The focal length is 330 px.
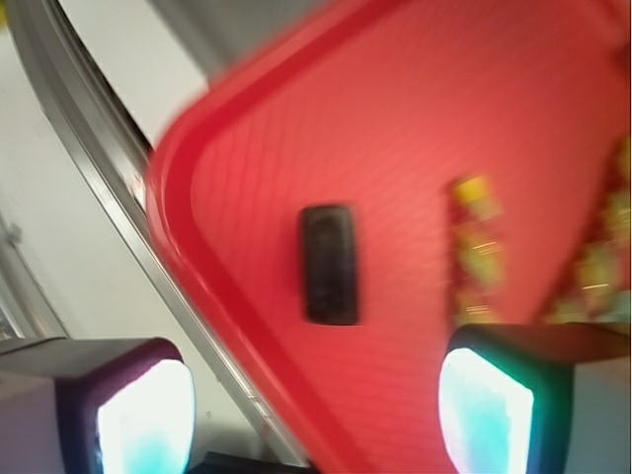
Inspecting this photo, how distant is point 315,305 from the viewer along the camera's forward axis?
170 millimetres

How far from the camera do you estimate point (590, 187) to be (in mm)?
193

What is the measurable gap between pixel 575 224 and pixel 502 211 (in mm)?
52

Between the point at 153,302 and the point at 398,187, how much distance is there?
16.7 cm

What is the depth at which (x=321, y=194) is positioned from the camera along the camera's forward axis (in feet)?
0.638

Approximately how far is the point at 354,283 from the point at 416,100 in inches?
4.68

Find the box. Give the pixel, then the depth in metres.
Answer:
[330,263], 0.166 metres

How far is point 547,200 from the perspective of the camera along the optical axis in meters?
0.193

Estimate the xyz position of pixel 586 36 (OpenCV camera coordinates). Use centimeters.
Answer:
(19.4, -14.0, 19.1)

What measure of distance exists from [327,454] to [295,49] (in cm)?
22.9

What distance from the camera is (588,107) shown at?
19.2 centimetres

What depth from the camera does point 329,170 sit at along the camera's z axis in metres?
0.195

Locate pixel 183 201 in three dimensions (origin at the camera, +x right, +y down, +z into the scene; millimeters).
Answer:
(-68, -23, 189)

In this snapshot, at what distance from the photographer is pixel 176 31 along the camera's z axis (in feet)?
0.667

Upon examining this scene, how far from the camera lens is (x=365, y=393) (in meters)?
0.196
